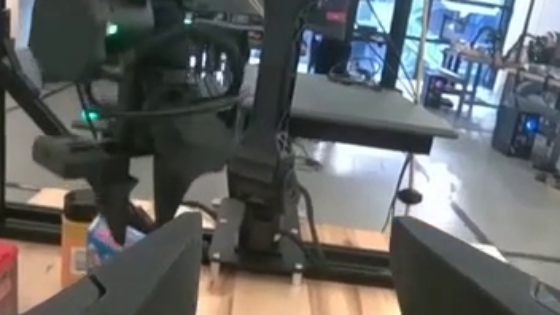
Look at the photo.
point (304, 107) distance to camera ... 1.08 metres
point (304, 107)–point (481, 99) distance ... 4.60 metres
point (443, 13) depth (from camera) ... 5.11 metres
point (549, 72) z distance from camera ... 4.60 metres
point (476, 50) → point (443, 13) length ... 0.49 metres
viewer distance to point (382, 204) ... 3.20 metres
